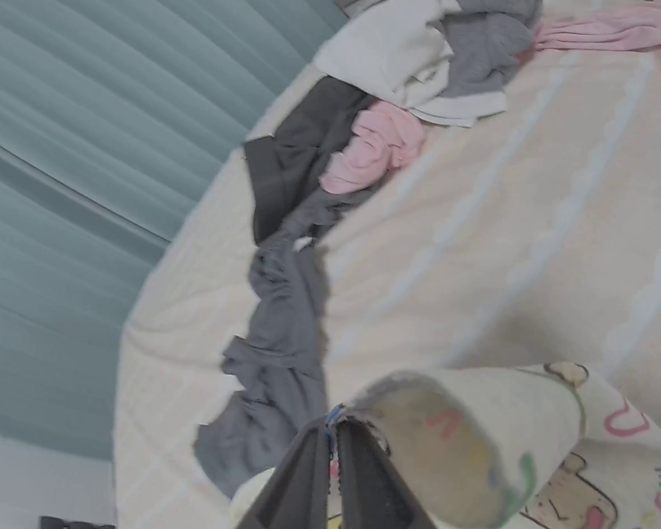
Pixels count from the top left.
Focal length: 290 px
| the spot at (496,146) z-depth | 23.0 cm |
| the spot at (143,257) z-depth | 112.6 cm |
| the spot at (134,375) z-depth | 63.9 cm |
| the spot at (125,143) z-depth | 90.9 cm |
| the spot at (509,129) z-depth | 22.6 cm |
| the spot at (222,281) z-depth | 47.1 cm |
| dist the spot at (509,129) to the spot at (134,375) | 89.0 cm |
